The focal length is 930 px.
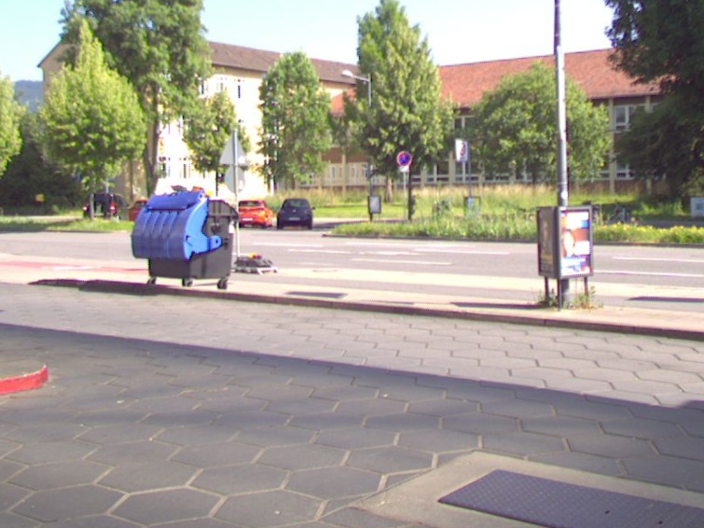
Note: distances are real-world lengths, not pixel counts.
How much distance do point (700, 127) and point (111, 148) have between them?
27.9 meters

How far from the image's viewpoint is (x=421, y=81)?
4001 cm

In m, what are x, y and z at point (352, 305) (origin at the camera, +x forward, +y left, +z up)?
(11.93, -0.01, -0.50)

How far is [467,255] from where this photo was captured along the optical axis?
83.7 feet

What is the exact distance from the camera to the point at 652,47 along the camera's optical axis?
3769 cm

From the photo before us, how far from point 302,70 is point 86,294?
196ft

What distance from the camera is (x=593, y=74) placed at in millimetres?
79259

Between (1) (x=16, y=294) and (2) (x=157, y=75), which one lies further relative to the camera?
(2) (x=157, y=75)

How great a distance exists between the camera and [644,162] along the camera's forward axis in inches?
1883

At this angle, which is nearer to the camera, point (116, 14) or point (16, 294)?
point (16, 294)

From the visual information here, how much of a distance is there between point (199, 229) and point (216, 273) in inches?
33.0

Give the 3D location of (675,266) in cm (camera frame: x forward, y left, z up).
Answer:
(2095, -721, -3)

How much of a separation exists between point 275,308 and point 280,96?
60698mm

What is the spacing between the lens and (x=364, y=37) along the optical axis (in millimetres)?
61735

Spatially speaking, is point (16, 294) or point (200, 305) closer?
point (200, 305)

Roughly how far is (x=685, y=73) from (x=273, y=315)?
30.8 meters

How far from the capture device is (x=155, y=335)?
10193 millimetres

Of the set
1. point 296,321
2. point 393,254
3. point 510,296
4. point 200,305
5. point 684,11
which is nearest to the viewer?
point 296,321

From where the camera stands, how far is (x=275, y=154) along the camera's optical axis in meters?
73.1

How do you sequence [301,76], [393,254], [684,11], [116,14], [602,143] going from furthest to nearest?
[301,76] > [116,14] > [602,143] > [684,11] > [393,254]

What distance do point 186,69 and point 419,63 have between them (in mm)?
33270

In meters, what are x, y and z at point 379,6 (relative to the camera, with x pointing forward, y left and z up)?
(62.25, -1.88, 17.10)

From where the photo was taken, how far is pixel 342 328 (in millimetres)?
10276
